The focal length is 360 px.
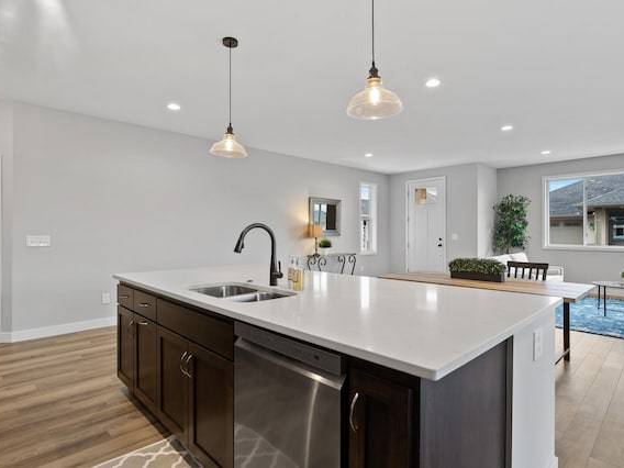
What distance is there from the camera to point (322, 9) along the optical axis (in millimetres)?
2245

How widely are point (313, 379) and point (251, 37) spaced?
240 centimetres

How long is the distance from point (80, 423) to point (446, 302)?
231cm

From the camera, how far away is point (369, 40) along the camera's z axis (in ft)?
8.52

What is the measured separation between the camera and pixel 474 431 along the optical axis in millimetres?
1116

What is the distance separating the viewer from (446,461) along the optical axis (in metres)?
0.98

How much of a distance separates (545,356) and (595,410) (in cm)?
129

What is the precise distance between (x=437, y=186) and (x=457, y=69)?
15.5ft

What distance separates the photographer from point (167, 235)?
4.88 meters

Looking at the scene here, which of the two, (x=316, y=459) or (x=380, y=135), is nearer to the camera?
(x=316, y=459)

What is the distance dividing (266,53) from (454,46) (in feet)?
4.67

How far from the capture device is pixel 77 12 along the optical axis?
2324 millimetres

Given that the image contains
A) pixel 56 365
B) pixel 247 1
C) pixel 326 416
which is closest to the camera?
pixel 326 416

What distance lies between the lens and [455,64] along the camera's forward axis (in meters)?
2.94

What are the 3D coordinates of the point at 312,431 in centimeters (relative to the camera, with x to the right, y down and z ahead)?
(0, 63, 115)

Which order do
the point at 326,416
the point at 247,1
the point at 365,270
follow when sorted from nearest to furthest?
the point at 326,416, the point at 247,1, the point at 365,270

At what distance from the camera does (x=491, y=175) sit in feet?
24.1

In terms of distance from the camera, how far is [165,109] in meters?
4.06

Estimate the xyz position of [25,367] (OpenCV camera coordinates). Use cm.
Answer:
(-247, 115, 316)

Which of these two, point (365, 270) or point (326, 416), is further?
point (365, 270)

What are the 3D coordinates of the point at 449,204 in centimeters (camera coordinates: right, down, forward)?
(282, -59, 724)

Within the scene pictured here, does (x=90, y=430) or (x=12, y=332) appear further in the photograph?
(x=12, y=332)

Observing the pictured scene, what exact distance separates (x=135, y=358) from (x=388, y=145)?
4.61 meters
